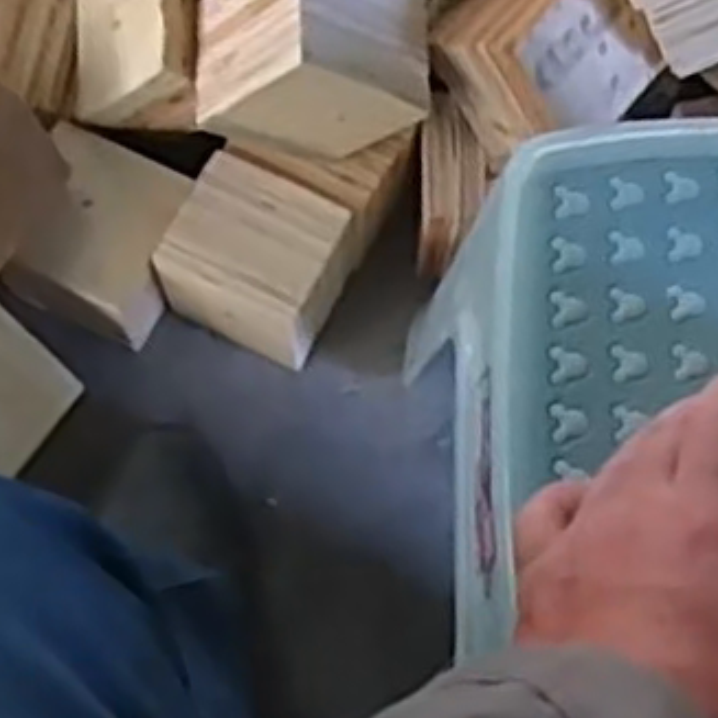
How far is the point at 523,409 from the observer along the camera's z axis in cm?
54.5

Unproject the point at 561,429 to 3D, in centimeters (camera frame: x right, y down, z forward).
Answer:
(8.0, 2.8, 53.9)

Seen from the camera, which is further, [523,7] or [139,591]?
[523,7]

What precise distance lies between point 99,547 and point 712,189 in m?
0.31

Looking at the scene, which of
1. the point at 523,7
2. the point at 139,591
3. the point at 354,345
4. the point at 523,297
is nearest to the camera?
the point at 139,591

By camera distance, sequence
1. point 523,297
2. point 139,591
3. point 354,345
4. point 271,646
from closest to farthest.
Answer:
point 139,591, point 523,297, point 271,646, point 354,345

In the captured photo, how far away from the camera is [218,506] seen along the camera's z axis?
82.5cm

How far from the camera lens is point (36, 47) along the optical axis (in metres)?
0.86

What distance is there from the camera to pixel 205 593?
0.69 metres

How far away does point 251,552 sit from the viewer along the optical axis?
0.82 meters

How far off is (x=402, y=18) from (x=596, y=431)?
1.039 ft

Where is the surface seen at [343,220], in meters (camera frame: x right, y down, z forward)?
(-0.009, -0.082, 0.810)

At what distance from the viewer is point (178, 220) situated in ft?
2.67

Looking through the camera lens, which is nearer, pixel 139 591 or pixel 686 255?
pixel 139 591

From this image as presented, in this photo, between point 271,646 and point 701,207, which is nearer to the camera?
point 701,207

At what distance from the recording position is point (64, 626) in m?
0.35

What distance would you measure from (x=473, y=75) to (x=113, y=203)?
0.780ft

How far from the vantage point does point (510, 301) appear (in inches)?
22.36

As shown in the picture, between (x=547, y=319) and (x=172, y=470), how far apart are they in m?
0.34

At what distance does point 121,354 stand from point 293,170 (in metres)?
0.17

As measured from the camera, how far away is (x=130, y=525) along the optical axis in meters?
0.79

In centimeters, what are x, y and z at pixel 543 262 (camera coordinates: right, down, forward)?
(7.7, -4.0, 56.6)

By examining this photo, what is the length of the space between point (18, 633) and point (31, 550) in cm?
3.4
